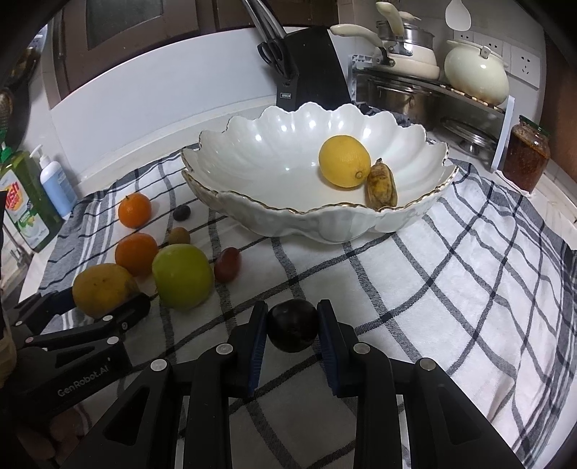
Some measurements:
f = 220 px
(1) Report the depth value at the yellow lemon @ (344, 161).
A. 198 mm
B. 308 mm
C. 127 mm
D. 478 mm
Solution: A.
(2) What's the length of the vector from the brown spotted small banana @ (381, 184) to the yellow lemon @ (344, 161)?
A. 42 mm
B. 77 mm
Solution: A.
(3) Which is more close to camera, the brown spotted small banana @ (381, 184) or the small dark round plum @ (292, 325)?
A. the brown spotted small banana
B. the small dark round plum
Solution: B.
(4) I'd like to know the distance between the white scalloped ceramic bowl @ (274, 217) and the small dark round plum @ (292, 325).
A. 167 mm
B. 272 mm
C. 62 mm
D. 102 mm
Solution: C.
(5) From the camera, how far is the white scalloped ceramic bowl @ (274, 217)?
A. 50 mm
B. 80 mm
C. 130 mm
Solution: C.
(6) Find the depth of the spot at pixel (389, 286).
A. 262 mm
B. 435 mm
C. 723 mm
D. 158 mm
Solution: D.
